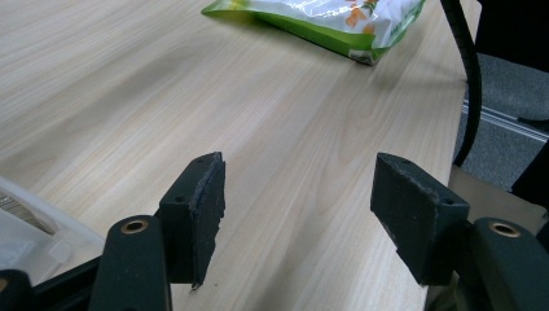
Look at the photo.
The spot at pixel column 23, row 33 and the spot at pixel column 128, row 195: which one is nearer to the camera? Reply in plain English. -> The closer one is the spot at pixel column 128, row 195.
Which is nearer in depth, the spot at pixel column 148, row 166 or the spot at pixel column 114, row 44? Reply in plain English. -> The spot at pixel column 148, row 166, by the look of it.
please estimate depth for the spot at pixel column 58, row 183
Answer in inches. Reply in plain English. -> About 6.9 inches from the camera.
